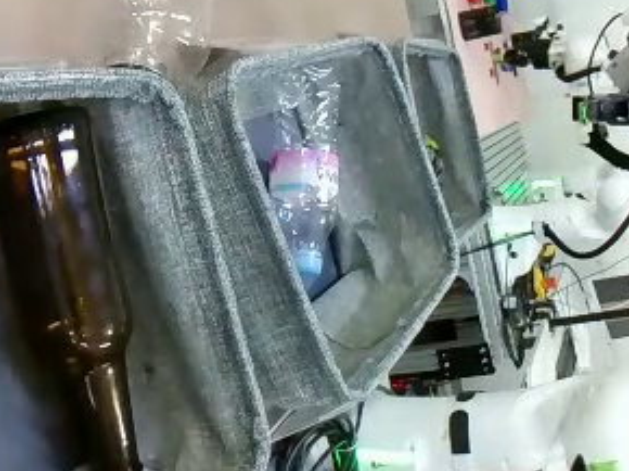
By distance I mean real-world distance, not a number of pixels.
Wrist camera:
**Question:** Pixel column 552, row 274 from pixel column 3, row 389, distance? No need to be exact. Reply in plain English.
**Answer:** Measured in 3D, the distance from pixel column 552, row 274 to pixel column 3, row 389 is 241 cm.

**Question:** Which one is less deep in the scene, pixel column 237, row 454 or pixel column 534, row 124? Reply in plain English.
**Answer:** When pixel column 237, row 454 and pixel column 534, row 124 are compared by distance to the camera, the closer is pixel column 237, row 454.

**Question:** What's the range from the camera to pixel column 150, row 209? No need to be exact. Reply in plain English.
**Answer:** The estimated depth of pixel column 150, row 209 from the camera is 40 cm.

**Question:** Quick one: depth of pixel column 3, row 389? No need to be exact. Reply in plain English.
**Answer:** The camera's distance to pixel column 3, row 389 comes out to 35 cm.

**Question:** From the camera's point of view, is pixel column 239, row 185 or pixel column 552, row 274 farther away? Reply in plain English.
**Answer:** Of pixel column 552, row 274 and pixel column 239, row 185, the more remote from the camera is pixel column 552, row 274.

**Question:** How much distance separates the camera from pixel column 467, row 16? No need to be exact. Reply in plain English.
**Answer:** In this image, the depth of pixel column 467, row 16 is roughly 206 cm.

